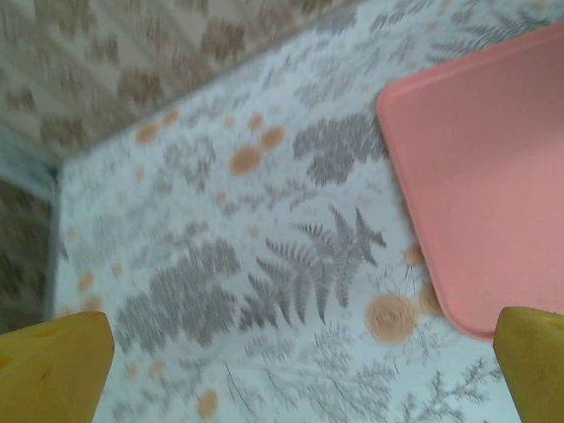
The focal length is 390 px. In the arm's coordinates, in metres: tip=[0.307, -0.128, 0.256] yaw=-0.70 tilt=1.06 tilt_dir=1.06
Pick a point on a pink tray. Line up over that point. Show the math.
Pink tray: at (496, 133)
Where the gripper would land: (408, 398)
Error right in the picture ≈ 0.115 m
Error up in the picture ≈ 0.209 m
Picture right, in the arm's axes = (cos(yaw), sin(yaw)) = (cos(-0.70), sin(-0.70)) = (0.765, -0.644)
Picture up, in the arm's axes = (-sin(yaw), cos(yaw)) = (0.644, 0.765)
Move = error right × picture right + error up × picture up = 0.115 × (0.765, -0.644) + 0.209 × (0.644, 0.765) = (0.223, 0.086) m
Target = tip + move = (0.307, -0.128) + (0.223, 0.086) = (0.530, -0.042) m
Distance to move = √(0.223² + 0.086²) = 0.239 m
Already lined up (within 0.02 m)? 0.239 ≥ 0.02, so no
